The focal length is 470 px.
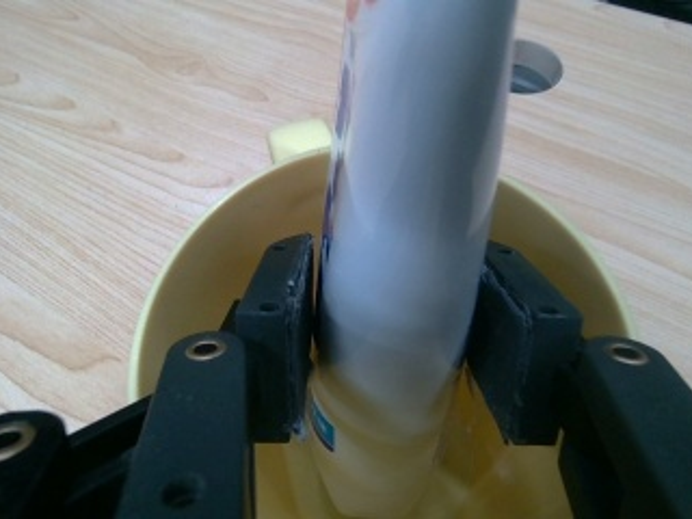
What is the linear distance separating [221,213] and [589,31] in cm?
29.2

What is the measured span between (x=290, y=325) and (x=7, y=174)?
0.243 metres

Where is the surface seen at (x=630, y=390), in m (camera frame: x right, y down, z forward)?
(0.037, 0.017, 0.060)

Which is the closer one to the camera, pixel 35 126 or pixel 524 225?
pixel 524 225

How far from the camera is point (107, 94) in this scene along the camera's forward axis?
0.272m

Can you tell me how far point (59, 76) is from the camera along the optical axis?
0.927 feet

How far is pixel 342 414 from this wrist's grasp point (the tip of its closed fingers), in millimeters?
37

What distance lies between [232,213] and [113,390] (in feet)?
0.432

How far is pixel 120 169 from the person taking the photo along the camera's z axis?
0.788 feet

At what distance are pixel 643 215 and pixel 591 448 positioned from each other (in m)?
0.183

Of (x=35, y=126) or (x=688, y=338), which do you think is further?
(x=35, y=126)

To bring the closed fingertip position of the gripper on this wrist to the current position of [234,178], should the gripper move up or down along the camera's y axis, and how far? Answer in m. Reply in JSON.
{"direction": "up", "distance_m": 0.047}

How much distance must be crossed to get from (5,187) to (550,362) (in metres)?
0.268

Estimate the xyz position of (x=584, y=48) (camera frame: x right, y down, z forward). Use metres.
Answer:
(0.141, -0.124, 0.273)

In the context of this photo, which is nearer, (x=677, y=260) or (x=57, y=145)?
(x=677, y=260)

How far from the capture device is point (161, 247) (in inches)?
8.40

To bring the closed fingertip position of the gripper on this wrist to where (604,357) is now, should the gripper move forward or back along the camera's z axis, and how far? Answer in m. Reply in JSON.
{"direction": "back", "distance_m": 0.045}

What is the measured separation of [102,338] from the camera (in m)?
0.192

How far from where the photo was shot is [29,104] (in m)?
0.271

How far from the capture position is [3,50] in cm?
29.9

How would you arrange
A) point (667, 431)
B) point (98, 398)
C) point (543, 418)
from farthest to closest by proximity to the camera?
1. point (98, 398)
2. point (543, 418)
3. point (667, 431)

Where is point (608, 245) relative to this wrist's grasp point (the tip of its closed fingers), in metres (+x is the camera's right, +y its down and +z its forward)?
(0.105, -0.013, 0.091)

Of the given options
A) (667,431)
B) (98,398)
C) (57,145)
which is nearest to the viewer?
(667,431)

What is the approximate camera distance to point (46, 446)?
0.056m

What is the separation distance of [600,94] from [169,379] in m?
0.271

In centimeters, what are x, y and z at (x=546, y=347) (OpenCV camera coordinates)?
(3.0, 1.3, 7.1)

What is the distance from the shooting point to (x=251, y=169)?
0.775ft
